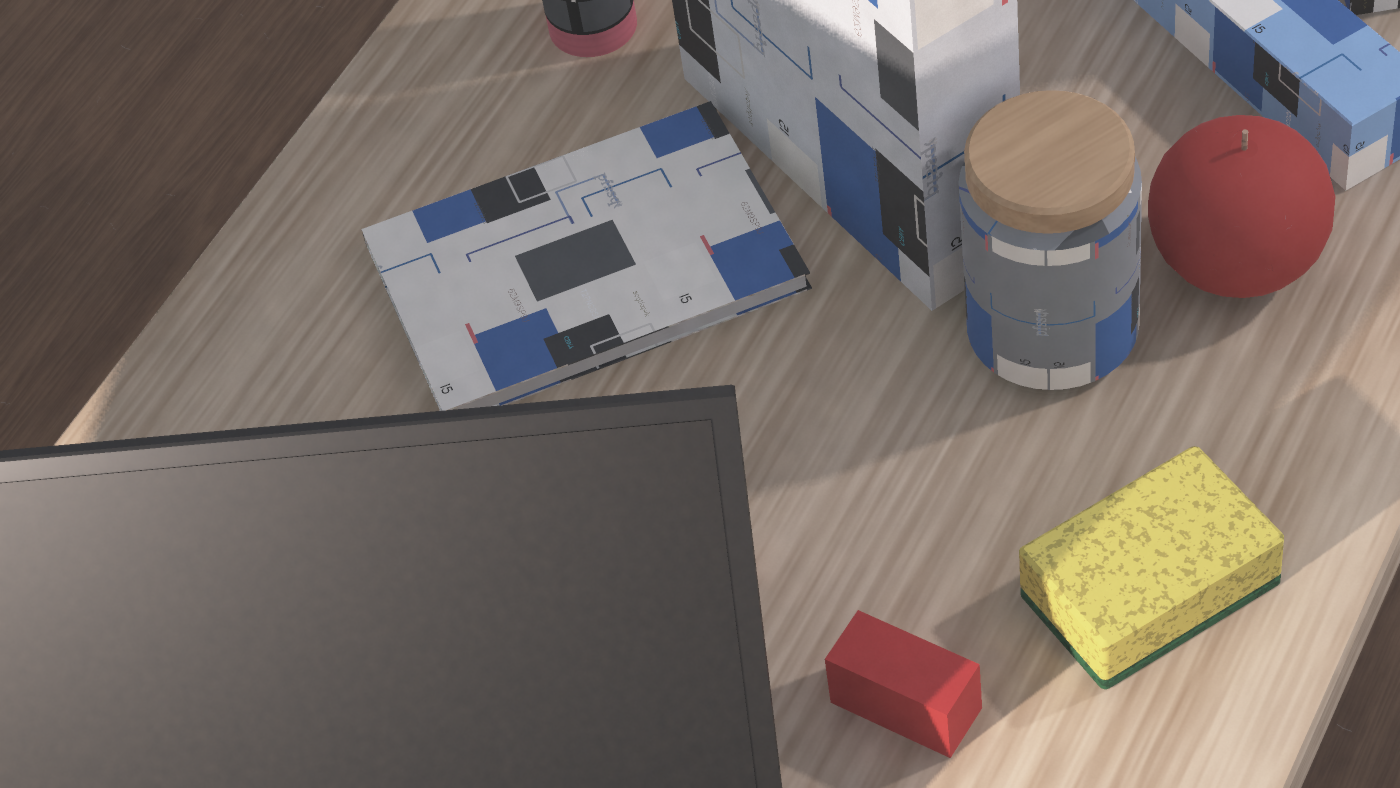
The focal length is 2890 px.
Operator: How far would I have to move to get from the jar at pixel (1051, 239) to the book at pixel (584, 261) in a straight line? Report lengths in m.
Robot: Approximately 0.236 metres.
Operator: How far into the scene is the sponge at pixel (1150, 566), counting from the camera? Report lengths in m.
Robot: It's roughly 1.129 metres from the lens.
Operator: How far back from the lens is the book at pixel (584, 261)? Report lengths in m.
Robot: 1.288 metres, roughly.
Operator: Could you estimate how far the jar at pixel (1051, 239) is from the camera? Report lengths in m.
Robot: Depth: 1.151 metres.
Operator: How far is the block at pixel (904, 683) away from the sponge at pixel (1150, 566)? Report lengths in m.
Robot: Roughly 0.109 metres in a straight line.
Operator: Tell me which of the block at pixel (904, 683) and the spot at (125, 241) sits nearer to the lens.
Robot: The block at pixel (904, 683) is in front.
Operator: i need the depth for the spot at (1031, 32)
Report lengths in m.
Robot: That's 1.362 metres.
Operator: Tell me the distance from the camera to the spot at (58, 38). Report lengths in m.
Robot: I'd estimate 2.393 metres.
